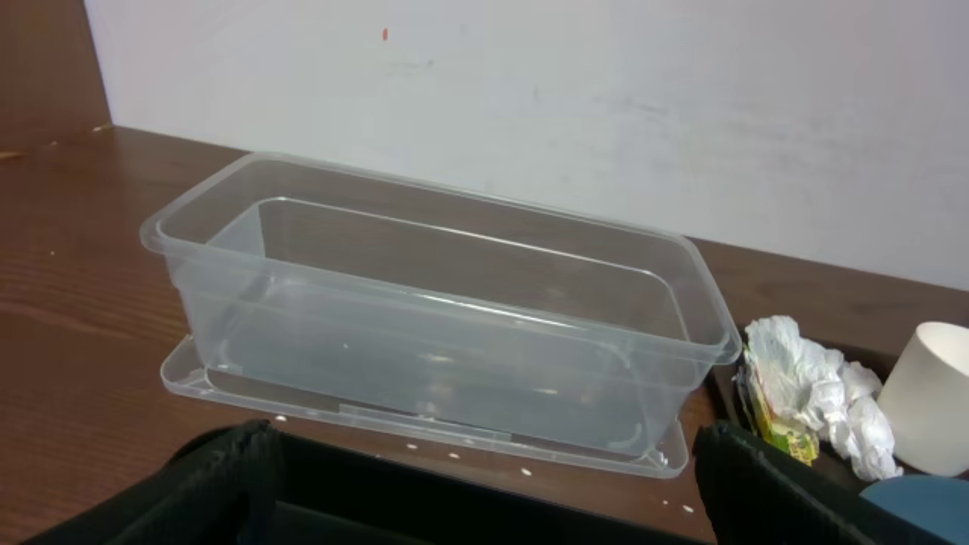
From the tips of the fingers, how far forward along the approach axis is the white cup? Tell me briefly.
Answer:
Looks like 17.5 cm.
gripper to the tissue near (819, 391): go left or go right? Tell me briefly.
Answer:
Right for the tissue near (819, 391).
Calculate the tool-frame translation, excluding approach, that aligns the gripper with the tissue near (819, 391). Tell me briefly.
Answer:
It's 23.1 cm to the right and 15.0 cm down.
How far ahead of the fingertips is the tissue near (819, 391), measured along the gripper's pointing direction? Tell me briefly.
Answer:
Roughly 19.8 cm.
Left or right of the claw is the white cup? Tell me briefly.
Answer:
Should be right.
